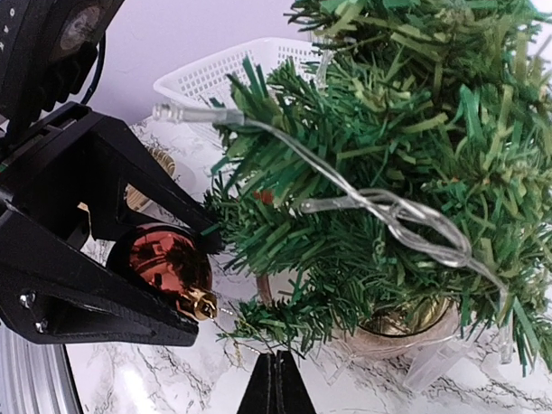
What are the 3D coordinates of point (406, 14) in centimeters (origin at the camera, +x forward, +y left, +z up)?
(6.6, -3.5, 5.1)

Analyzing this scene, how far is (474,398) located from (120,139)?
31.1 centimetres

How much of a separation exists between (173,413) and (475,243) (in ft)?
0.84

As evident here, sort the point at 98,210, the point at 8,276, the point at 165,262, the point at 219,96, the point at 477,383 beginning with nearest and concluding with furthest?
the point at 8,276, the point at 165,262, the point at 98,210, the point at 477,383, the point at 219,96

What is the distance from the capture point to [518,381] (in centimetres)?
18.8

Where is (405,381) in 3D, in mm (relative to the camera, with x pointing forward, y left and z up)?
(214, -107, -143)

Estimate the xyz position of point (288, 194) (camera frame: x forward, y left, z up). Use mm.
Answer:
(93, -4, 4)

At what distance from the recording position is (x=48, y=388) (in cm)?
22.3

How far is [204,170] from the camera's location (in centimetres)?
43.9

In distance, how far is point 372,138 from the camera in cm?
8.5

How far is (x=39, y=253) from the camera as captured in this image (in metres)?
0.07

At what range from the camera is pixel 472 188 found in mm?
71

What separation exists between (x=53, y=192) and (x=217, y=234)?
7.4 cm

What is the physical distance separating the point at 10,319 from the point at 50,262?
0.04 meters

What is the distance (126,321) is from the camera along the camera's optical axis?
0.10 meters

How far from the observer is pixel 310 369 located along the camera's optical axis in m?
0.23

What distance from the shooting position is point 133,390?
0.744 feet

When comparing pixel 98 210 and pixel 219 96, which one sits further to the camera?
pixel 219 96

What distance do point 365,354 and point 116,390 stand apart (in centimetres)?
22.7

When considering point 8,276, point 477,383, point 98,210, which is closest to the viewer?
point 8,276

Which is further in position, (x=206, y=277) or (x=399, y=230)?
(x=206, y=277)

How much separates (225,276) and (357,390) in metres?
0.17
